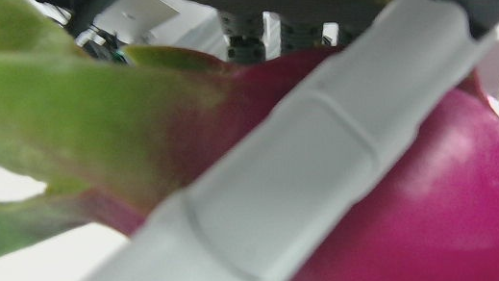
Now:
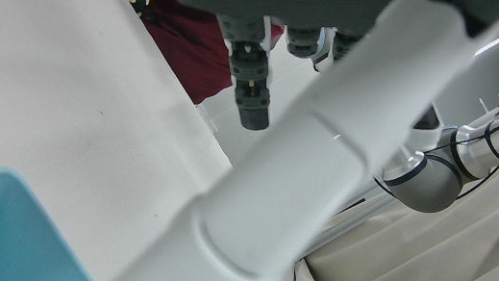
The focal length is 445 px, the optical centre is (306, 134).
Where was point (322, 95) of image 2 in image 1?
moved
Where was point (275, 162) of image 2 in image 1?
moved
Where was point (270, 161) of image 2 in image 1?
moved
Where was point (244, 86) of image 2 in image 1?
moved
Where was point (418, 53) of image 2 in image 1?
moved
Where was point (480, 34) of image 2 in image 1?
on the gripper
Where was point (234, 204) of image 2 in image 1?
moved
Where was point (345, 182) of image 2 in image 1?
moved
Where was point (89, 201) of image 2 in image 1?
out of view
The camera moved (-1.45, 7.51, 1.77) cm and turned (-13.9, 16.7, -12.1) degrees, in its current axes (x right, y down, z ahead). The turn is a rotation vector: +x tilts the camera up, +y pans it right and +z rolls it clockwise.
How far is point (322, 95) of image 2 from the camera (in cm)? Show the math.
Match in image 1: it moved, so can't triangulate
Estimated depth ≈ 8.1 cm
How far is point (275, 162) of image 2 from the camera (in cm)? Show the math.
Match in image 1: it moved, so can't triangulate
Estimated depth ≈ 7.7 cm
